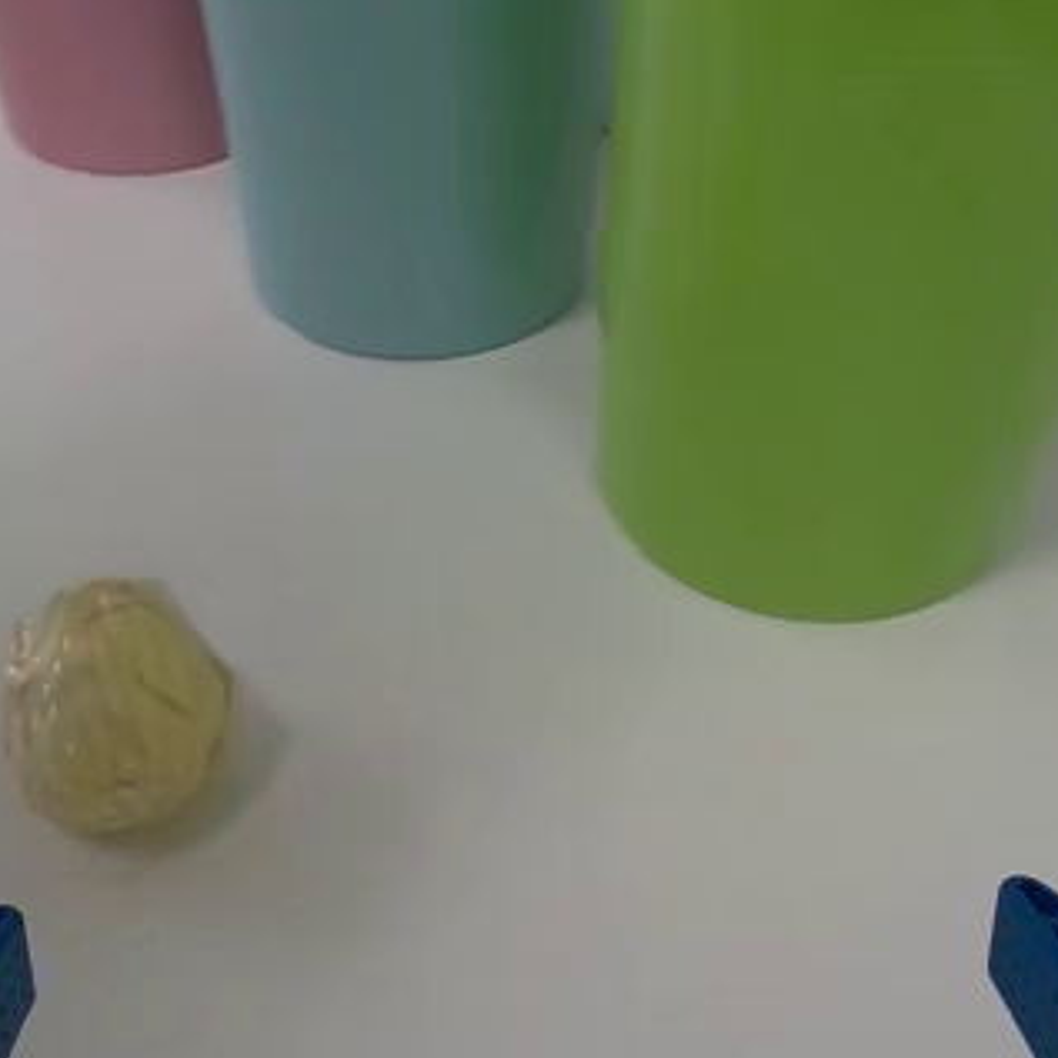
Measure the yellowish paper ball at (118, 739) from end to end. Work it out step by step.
Actual size ≈ 6.9 cm
Endpoints: (118, 582), (118, 832)
Size in the image = 832 − 582 = 250 px
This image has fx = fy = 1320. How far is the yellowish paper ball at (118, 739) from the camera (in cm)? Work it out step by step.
Depth = focal length × actual size ÷ size in the image = 1320 × 6.9 ÷ 250 = 36.4 cm
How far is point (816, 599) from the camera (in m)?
0.430
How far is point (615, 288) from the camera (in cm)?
41.6
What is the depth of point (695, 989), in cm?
35.0
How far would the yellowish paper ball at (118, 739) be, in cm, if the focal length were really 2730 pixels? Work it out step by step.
Depth = focal length × actual size ÷ size in the image = 2730 × 6.9 ÷ 250 = 75.3 cm
